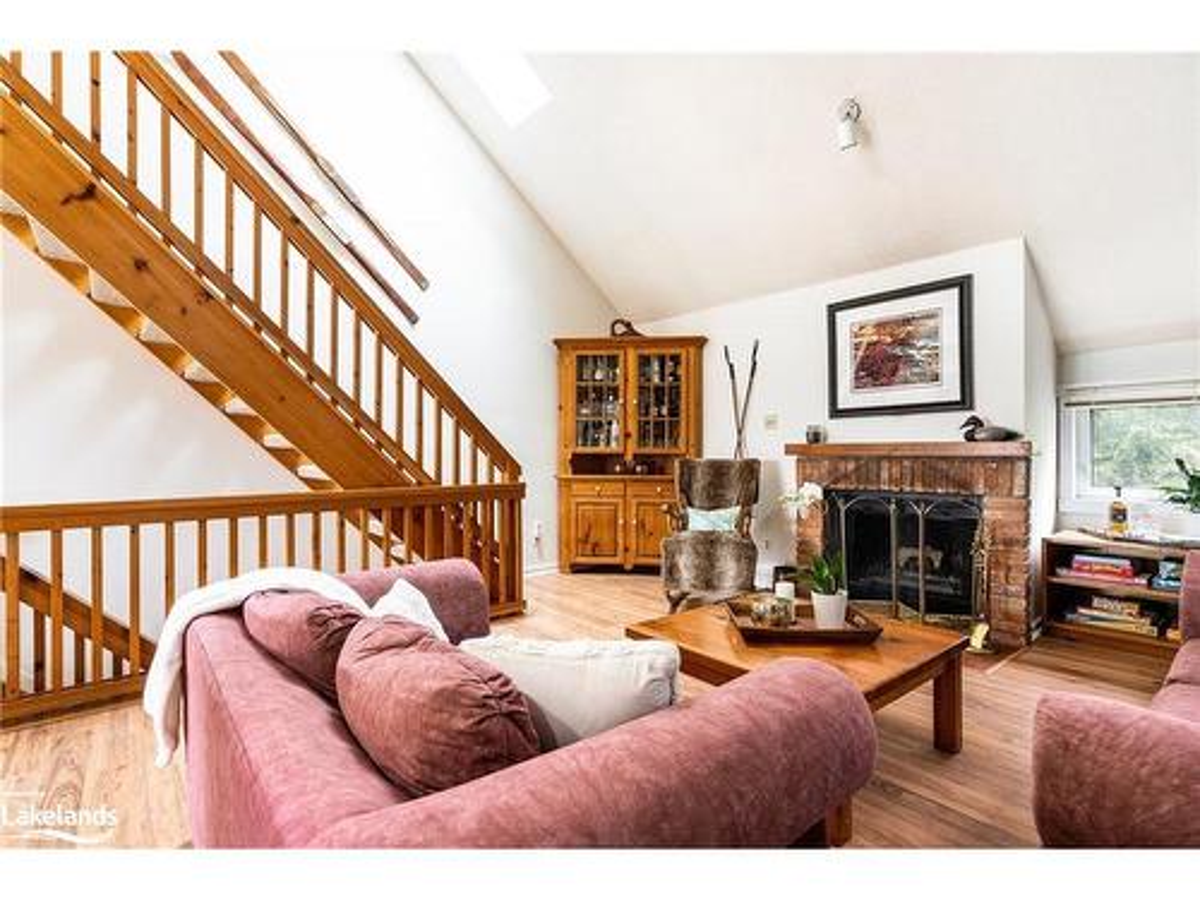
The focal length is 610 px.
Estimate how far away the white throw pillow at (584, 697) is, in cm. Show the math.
Opposite edges: (460, 647), (680, 656)
Actual size ≈ 36.1 cm
Apparent size = √((680 - 460)² + (656 - 647)²) = 220 px
Distance = focal length × actual size / apparent size = 610 × 36.1 / 220 = 100.1 cm
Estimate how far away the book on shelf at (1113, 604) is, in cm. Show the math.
Opposite edges: (1090, 602), (1142, 610)
Actual size ≈ 26.7 cm
Apparent size = √((1142 - 1090)² + (610 - 602)²) = 53 px
Distance = focal length × actual size / apparent size = 610 × 26.7 / 53 = 307.3 cm
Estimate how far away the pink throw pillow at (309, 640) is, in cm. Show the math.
Opposite edges: (240, 609), (344, 642)
Actual size ≈ 20.6 cm
Apparent size = √((344 - 240)² + (642 - 609)²) = 109 px
Distance = focal length × actual size / apparent size = 610 × 20.6 / 109 = 115.3 cm
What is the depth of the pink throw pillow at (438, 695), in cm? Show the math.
Opposite edges: (338, 706), (531, 706)
Actual size ≈ 26.2 cm
Apparent size = 531 - 338 = 193 px
Distance = focal length × actual size / apparent size = 610 × 26.2 / 193 = 82.8 cm
